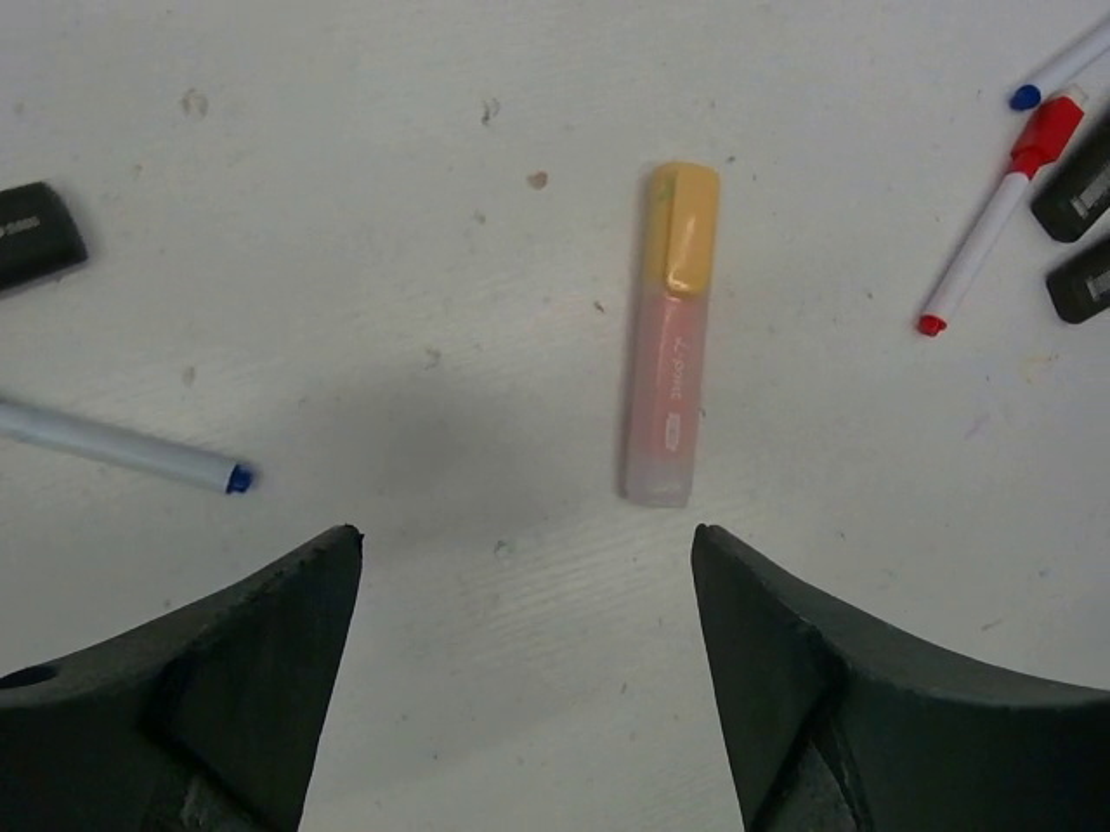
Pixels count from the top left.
Please work out how wide the peach pen barrel is. (Unit: m)
Answer:
About 0.02 m.
What distance separates the red cap at pixel (1058, 117) from the camera, in m?
Answer:
About 0.26 m.
Check the length of the peach pen barrel. (Unit: m)
Answer:
I make the peach pen barrel about 0.12 m.
Tell me the distance from the viewpoint to the peach pen barrel. (Unit: m)
Answer:
0.22 m, roughly.
